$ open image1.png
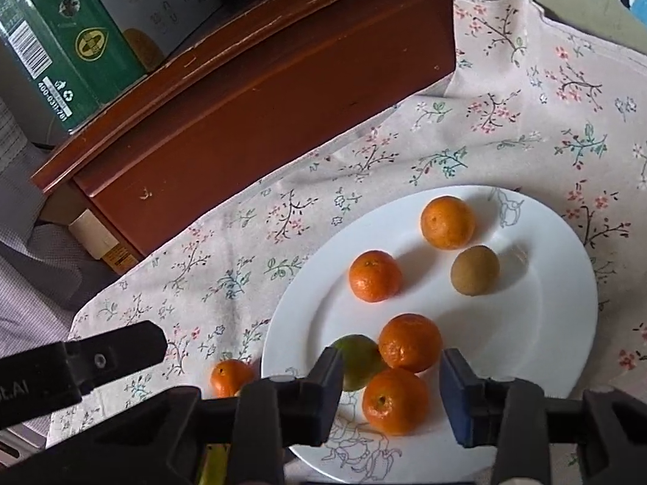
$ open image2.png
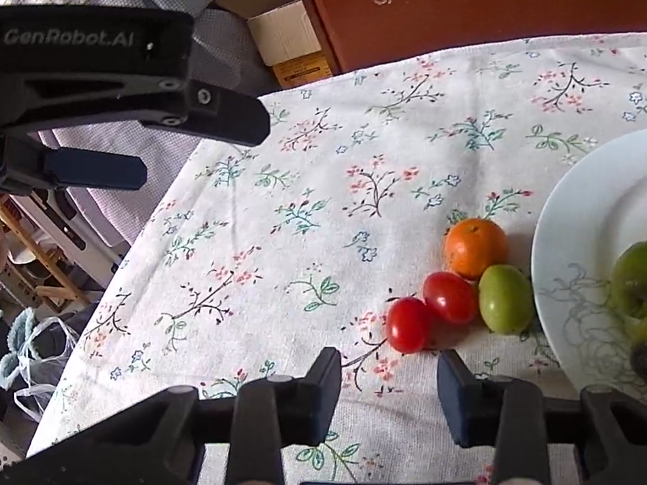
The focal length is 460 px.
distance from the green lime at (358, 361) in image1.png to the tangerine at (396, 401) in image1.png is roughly 39 mm
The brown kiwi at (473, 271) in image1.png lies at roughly 255 mm from the camera.
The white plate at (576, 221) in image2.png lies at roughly 204 mm from the camera.
